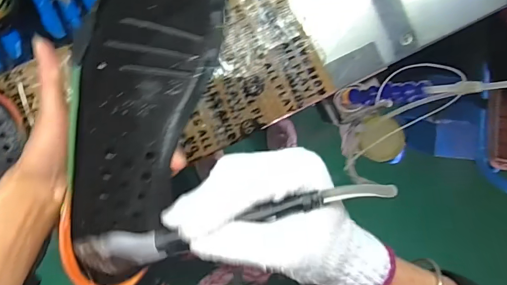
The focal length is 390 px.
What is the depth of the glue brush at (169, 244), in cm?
27.1
